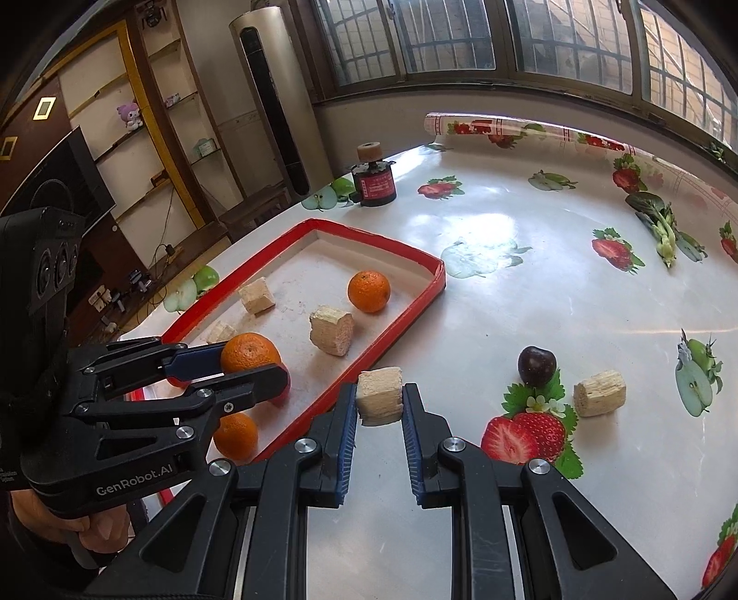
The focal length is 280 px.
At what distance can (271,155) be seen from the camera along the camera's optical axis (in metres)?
1.798

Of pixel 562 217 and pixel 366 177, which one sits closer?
pixel 562 217

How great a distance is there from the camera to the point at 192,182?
1.494 metres

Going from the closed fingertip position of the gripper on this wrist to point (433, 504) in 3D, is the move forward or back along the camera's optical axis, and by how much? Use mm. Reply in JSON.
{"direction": "back", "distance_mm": 65}

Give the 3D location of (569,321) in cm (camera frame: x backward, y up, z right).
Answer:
(-20.0, -0.3, 16.4)

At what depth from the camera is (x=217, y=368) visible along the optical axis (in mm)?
153

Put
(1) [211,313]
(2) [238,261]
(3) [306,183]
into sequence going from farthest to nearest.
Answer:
(3) [306,183] → (2) [238,261] → (1) [211,313]

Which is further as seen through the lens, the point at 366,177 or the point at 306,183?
the point at 306,183

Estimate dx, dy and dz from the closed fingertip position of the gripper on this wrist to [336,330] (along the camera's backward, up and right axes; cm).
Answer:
(-7.9, 2.7, -3.0)

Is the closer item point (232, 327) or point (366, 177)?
point (232, 327)

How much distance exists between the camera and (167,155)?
126.8 centimetres

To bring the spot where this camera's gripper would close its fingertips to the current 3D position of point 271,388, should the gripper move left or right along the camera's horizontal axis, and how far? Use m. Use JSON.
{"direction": "left", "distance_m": 0.056}

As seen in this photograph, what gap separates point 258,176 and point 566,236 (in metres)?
2.171

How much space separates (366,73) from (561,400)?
86.03 inches

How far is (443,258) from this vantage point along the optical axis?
0.286 metres

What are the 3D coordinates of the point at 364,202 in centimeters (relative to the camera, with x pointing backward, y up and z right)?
(-39.7, 17.1, -1.7)

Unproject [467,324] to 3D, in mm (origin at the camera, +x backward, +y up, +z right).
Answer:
(-224, -5, 75)

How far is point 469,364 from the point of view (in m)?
0.200

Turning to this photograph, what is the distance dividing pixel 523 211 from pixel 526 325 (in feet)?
0.638

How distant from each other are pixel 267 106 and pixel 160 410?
1.999 meters

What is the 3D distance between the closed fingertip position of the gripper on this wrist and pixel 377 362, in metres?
0.090

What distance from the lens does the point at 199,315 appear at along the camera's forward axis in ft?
0.924

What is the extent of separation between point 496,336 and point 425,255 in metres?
0.092

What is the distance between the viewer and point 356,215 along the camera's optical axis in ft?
1.276

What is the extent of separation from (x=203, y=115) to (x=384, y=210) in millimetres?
1924

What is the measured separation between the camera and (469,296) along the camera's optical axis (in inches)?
9.58

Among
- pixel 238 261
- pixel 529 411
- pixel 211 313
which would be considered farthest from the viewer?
pixel 238 261
